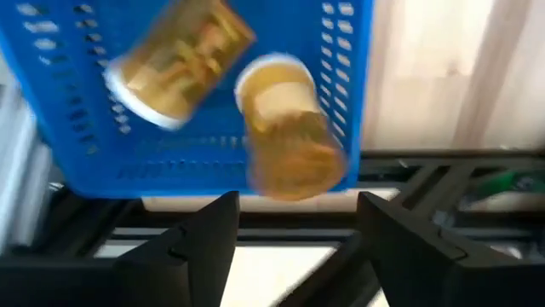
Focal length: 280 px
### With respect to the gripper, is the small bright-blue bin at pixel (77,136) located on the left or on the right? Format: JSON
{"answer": "left"}

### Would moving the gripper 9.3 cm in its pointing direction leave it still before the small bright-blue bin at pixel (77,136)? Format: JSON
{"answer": false}

